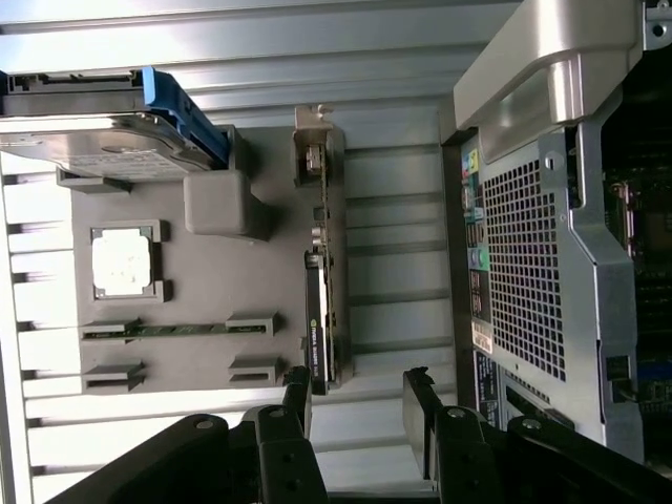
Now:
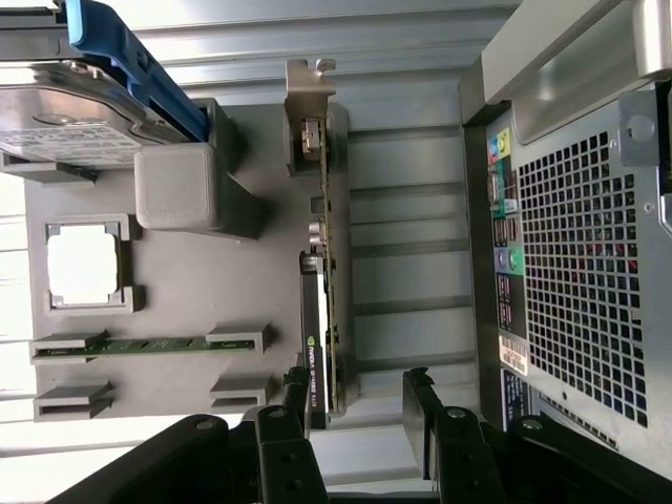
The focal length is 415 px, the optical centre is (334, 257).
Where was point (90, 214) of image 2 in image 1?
[128, 220]
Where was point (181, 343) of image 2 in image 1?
[204, 328]
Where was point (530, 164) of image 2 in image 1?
[492, 180]
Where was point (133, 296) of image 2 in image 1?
[163, 289]
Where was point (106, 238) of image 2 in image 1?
[141, 240]
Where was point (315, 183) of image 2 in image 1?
[317, 194]
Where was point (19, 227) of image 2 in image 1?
[65, 230]
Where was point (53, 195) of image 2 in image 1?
[95, 204]
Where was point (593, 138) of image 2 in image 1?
[531, 163]
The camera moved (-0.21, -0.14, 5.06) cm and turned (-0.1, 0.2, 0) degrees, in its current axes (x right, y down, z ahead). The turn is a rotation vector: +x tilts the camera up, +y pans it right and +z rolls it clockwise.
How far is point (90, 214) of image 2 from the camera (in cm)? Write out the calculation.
In image 1: (128, 220)
Lens distortion: small
With the camera's turn undone = (128, 220) rotated by (0.1, -0.2, 0) degrees = (126, 219)
Disparity in x = 126 - 90 = 36 px
Pixels from centre = 126 - 334 = -208 px
Depth = (focal length × move right - pixels from centre × move ahead) / disparity = (415 × (-0.21) - (-208) × 5.06) / 36 = (-87.15 - (-1052.48)) / 36 = 965.33 / 36 = 26.8 cm
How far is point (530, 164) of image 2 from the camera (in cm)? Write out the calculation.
In image 1: (492, 180)
Lens distortion: small
With the camera's turn undone = (492, 180) rotated by (0.1, -0.2, 0) degrees = (490, 179)
Disparity in x = 490 - 530 = -40 px
Pixels from centre = 490 - 334 = 156 px
Depth = (focal length × move right - pixels from centre × move ahead) / disparity = (415 × (-0.21) - 156 × 5.06) / (-40) = (-87.15 - 789.36) / (-40) = -876.51 / (-40) = 21.9 cm
